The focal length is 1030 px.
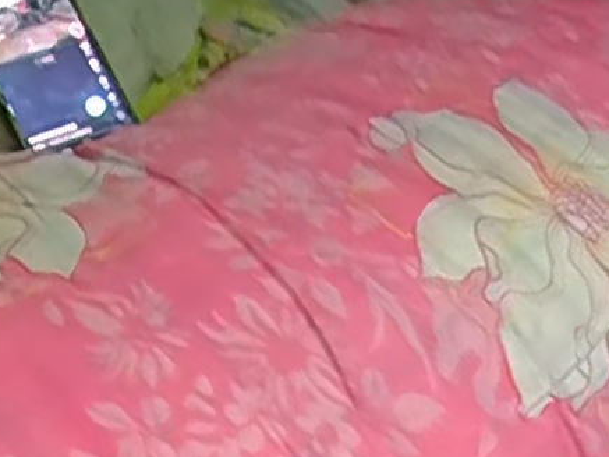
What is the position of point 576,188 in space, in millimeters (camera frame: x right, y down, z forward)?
(141, -21, 534)

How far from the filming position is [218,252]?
476 millimetres

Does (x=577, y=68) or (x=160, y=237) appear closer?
(x=160, y=237)

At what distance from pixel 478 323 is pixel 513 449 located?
2.27 inches

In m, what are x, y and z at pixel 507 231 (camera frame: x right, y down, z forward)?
(0.100, 0.002, 0.505)

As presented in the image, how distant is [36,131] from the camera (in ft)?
2.08

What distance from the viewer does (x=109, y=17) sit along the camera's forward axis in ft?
2.26

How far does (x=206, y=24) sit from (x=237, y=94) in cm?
11.9

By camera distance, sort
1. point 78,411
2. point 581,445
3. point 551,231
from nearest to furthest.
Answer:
point 78,411 < point 581,445 < point 551,231

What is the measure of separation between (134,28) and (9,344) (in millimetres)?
318

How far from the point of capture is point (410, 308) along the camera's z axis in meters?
0.47

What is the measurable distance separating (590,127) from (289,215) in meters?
0.20

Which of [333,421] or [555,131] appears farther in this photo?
[555,131]

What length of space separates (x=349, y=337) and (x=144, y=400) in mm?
93

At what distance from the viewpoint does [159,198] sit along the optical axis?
513 mm

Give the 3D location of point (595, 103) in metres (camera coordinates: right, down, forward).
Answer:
(0.173, -0.074, 0.610)

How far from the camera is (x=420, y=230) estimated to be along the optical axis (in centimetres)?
49.3

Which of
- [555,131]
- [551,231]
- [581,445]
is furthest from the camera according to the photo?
[555,131]

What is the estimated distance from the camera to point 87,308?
447mm

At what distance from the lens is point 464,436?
17.38 inches

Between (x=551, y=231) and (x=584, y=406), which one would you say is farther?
(x=551, y=231)

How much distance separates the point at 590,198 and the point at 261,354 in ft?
0.67

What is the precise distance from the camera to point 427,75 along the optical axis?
0.61 m
